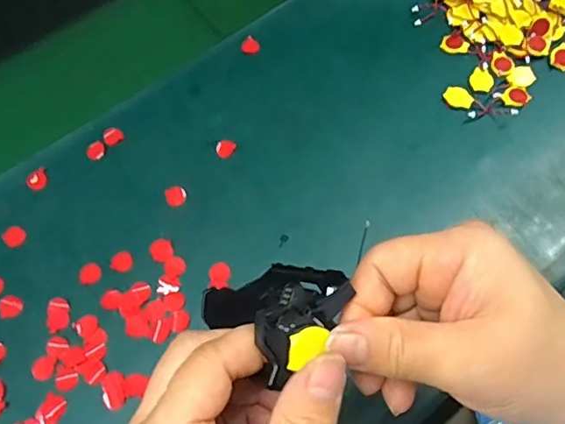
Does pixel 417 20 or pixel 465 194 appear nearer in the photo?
pixel 465 194

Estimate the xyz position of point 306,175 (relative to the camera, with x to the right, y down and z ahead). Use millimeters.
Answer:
(20, -30, 429)

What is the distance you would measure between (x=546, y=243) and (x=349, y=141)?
0.571ft

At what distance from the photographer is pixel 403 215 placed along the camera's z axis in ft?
1.322

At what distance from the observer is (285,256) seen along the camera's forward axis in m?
0.397

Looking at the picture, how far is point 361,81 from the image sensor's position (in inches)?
18.26

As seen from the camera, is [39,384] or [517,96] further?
[517,96]

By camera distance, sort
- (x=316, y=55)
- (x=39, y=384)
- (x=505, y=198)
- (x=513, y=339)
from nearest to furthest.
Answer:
(x=513, y=339), (x=39, y=384), (x=505, y=198), (x=316, y=55)

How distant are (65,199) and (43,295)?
0.082m

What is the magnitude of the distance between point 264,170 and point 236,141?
0.038 meters

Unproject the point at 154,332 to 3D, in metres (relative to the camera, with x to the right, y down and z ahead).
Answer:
(-0.093, 0.088, 0.376)

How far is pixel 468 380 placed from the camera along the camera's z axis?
7.41 inches

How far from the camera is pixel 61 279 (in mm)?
400

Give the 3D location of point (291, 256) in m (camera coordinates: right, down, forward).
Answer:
(0.007, 0.034, 0.397)

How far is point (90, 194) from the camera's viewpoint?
0.430 m

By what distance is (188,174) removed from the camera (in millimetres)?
434

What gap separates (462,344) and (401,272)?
0.036 metres

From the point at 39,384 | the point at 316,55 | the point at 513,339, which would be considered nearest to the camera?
the point at 513,339

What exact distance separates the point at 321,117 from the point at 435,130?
98 millimetres

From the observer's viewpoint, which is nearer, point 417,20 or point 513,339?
point 513,339

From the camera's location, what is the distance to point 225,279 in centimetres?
38.8

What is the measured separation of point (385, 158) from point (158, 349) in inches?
9.18

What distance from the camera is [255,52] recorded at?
0.486 metres
